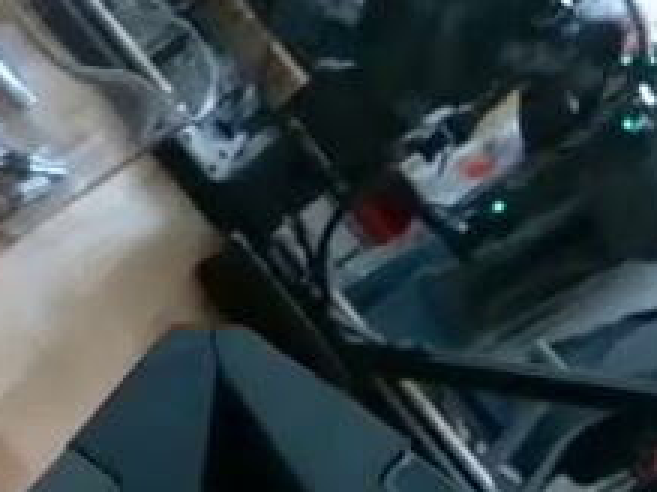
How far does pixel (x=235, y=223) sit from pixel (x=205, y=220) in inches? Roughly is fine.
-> 1in
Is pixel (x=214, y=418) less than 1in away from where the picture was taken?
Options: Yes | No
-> No
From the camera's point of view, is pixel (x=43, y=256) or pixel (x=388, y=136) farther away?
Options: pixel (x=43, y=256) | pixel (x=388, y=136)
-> pixel (x=388, y=136)
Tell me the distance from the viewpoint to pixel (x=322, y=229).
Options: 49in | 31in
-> 31in
